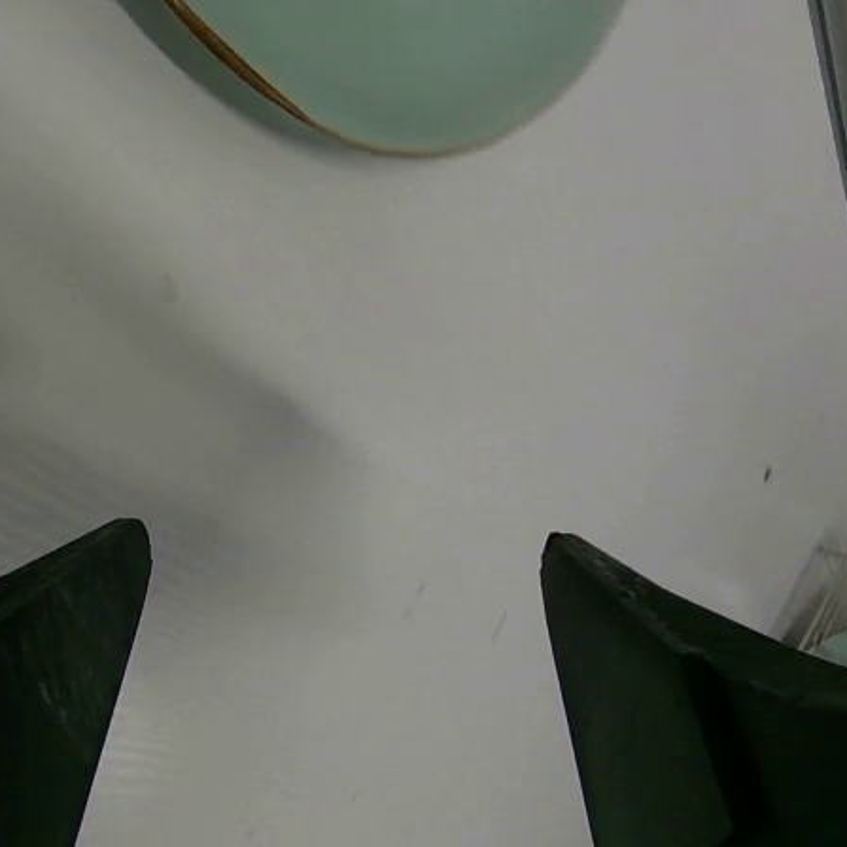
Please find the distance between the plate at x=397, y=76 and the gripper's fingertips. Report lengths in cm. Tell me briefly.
That's about 12.2 cm.
